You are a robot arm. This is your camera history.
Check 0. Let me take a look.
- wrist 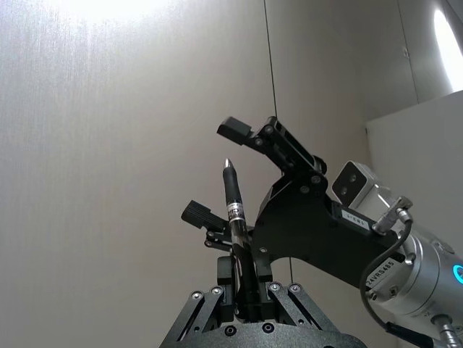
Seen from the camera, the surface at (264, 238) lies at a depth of 8.5 in.
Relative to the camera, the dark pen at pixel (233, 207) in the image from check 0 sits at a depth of 6.8 in.
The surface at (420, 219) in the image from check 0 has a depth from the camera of 31.5 in.
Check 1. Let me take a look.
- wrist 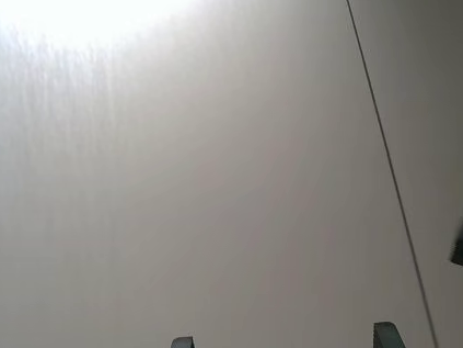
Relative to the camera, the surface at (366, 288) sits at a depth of 20.8 in.
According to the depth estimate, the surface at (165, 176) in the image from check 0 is 18.1 in from the camera.
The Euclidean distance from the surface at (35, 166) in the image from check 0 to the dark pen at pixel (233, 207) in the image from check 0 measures 12.0 in.
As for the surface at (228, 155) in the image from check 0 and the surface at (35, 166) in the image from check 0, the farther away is the surface at (228, 155) in the image from check 0.
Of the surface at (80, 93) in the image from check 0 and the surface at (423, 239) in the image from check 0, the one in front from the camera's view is the surface at (423, 239) in the image from check 0.
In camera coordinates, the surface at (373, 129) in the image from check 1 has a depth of 25.4 in.
